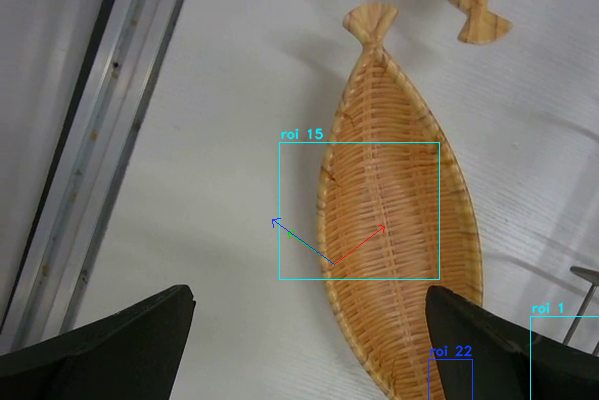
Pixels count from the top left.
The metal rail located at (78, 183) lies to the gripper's left.
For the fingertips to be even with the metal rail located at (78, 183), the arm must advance 14.0 centimetres.
